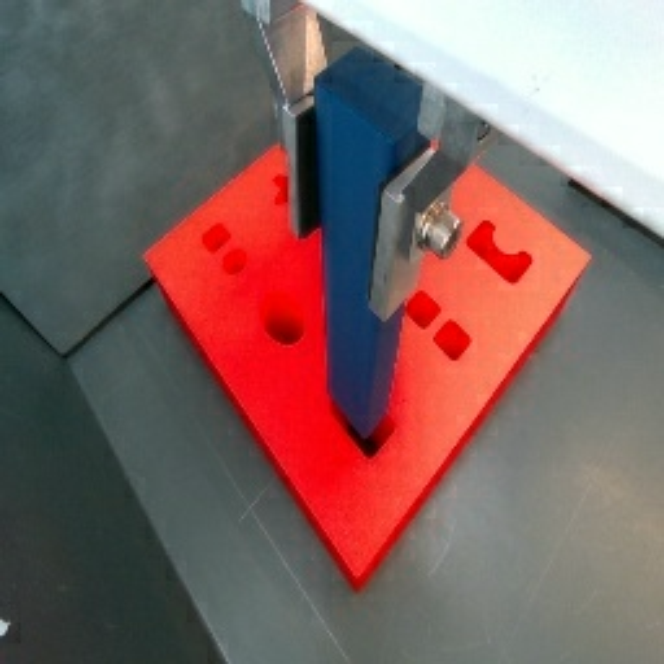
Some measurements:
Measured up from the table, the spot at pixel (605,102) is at 23.3 centimetres.
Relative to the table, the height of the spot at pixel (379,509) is 4.9 centimetres.
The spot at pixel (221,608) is 0.0 centimetres above the table.
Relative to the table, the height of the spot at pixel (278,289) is 5.0 centimetres.
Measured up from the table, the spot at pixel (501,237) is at 5.0 centimetres.
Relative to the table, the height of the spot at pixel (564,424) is 0.0 centimetres.
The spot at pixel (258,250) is 5.0 centimetres above the table.
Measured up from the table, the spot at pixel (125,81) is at 8.7 centimetres.
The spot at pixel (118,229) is 3.4 centimetres above the table.
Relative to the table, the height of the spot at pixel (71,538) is 6.5 centimetres.
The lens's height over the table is 27.4 centimetres.
